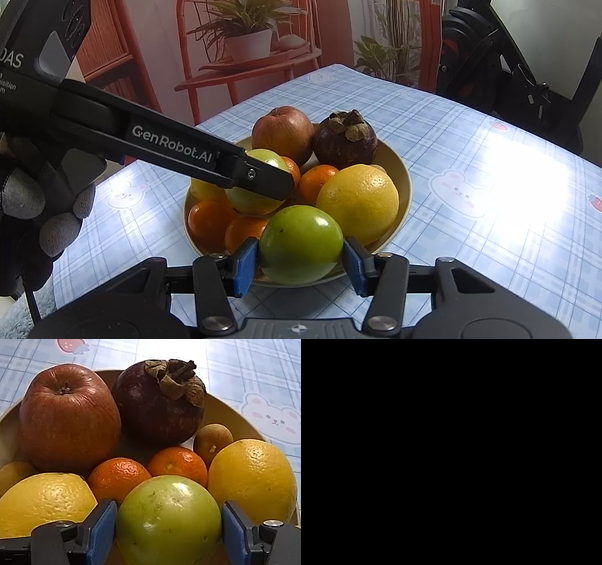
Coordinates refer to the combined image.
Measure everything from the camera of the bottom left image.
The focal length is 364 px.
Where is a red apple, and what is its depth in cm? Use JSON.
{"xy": [70, 418], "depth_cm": 17.9}
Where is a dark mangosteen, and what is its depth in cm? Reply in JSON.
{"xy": [160, 403], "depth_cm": 21.4}
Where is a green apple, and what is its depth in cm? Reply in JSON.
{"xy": [169, 527], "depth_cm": 12.5}
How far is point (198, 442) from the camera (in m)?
0.24
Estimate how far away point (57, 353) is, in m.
0.29
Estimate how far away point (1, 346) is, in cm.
28.3
